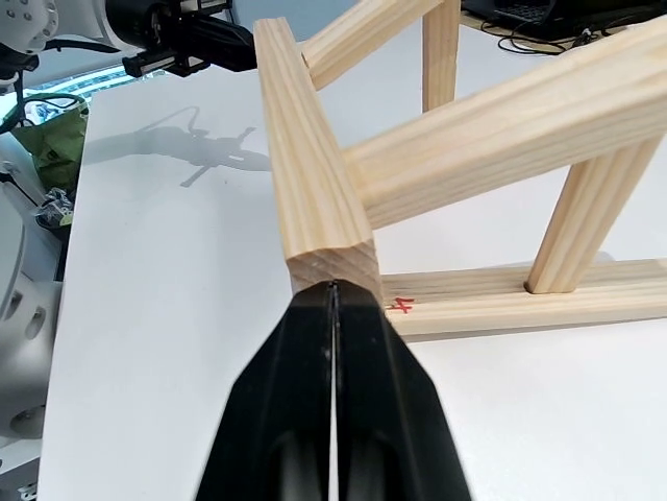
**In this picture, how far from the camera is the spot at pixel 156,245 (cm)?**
29.6 centimeters

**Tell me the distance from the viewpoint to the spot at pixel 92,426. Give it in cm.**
19.7 centimeters

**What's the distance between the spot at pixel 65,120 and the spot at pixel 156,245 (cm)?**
129.0 centimeters

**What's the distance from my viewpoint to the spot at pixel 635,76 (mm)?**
94 millimeters

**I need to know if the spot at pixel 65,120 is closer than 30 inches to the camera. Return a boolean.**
false

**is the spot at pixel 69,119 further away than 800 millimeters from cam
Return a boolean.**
true

